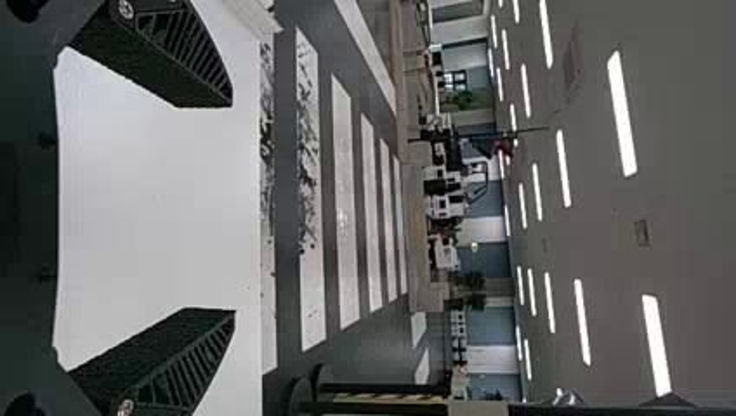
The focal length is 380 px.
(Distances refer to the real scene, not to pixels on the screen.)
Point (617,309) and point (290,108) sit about 4.26 m from each other.
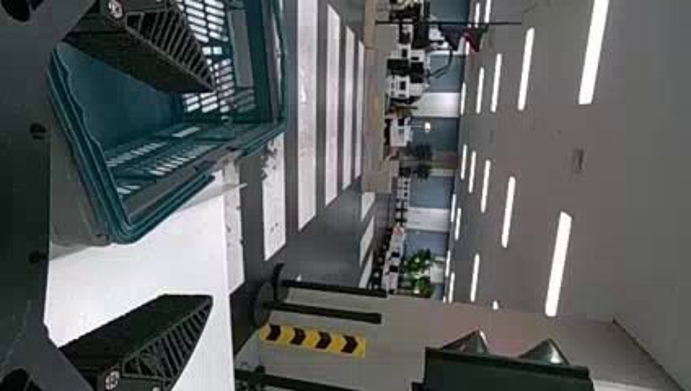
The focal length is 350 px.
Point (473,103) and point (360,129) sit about 6.24 m from each other.
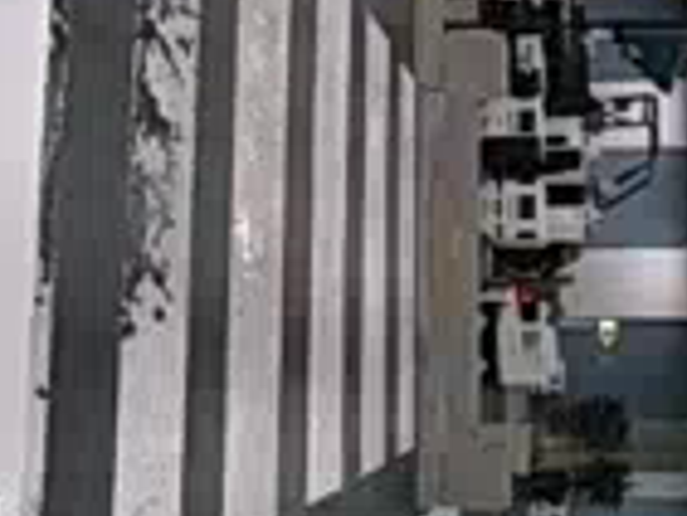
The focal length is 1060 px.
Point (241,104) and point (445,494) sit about 3.87 m from each other.
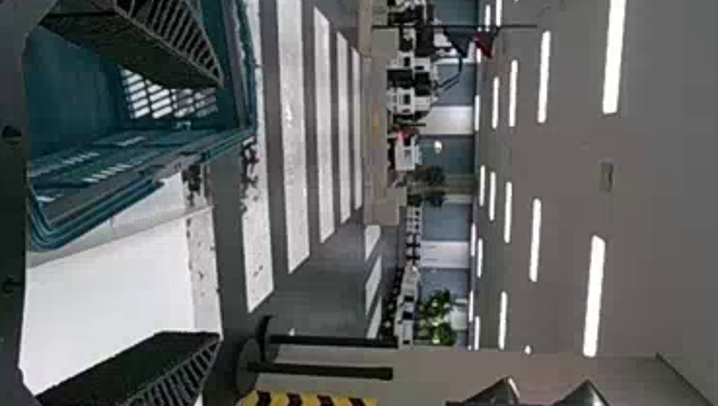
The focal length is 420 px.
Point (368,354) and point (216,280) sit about 1.37 m from each other.
